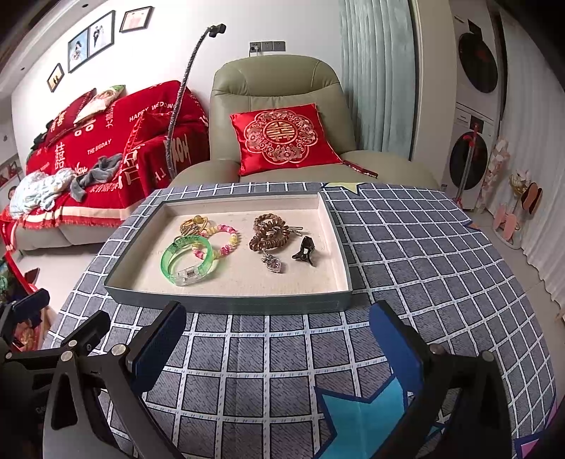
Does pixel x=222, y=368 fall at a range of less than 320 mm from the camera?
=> Yes.
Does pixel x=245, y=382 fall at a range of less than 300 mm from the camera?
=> Yes.
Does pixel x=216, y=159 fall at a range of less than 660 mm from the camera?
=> No.
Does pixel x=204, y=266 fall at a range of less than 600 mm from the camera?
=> Yes.
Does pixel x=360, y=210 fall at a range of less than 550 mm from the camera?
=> Yes.
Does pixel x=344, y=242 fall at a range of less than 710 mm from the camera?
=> Yes.
